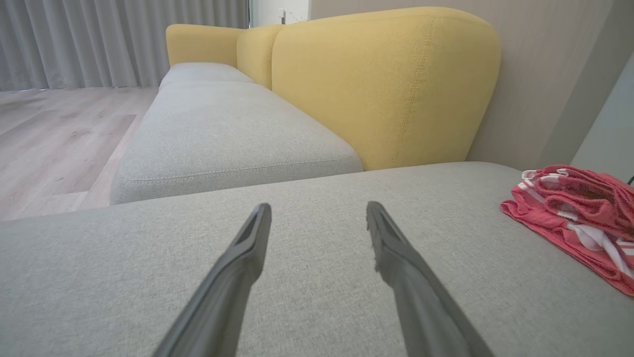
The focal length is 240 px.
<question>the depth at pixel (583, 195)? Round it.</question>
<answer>It's roughly 11 inches from the lens.</answer>
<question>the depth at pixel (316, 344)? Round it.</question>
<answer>It's roughly 7 inches from the lens.</answer>
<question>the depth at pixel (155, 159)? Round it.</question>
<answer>It's roughly 18 inches from the lens.</answer>
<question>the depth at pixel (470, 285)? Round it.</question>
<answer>It's roughly 9 inches from the lens.</answer>
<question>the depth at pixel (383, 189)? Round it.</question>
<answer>It's roughly 15 inches from the lens.</answer>
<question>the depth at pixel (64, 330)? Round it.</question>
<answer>It's roughly 6 inches from the lens.</answer>
